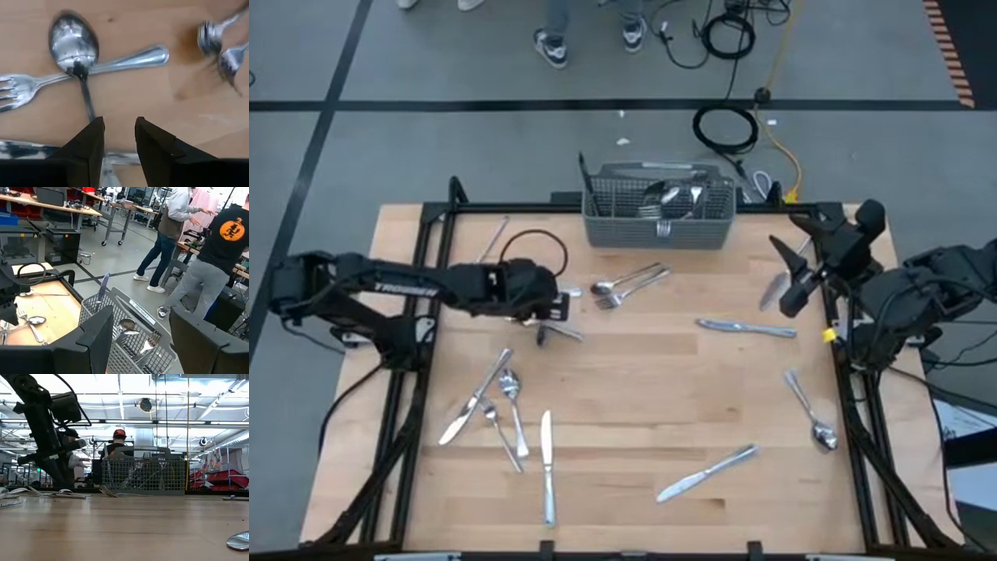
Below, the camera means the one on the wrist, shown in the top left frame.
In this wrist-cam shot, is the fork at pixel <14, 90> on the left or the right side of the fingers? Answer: left
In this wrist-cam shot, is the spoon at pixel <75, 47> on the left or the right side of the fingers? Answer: left
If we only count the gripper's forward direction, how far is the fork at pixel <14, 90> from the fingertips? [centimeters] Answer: 2.4 cm
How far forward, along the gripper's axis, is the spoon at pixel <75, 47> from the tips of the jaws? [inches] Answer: 1.7 in
